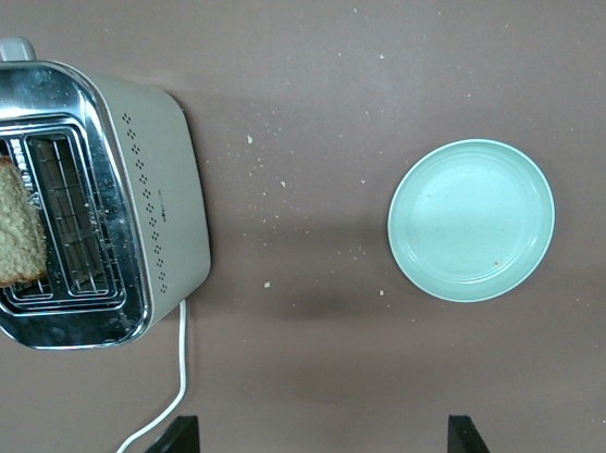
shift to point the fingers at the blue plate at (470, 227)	right: 157 mm / up: 77 mm
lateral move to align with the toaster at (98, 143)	left: 193 mm
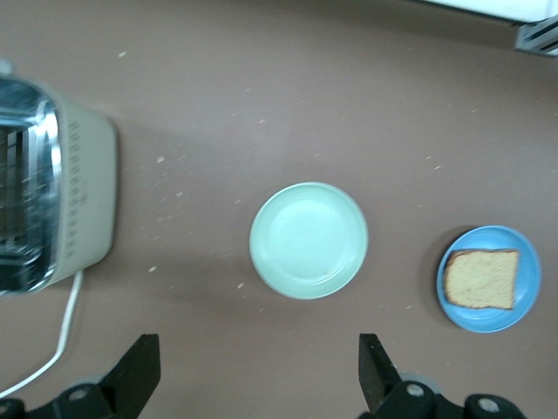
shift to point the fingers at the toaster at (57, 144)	left: 243 mm / up: 120 mm
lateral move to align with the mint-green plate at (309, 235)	right: 57 mm
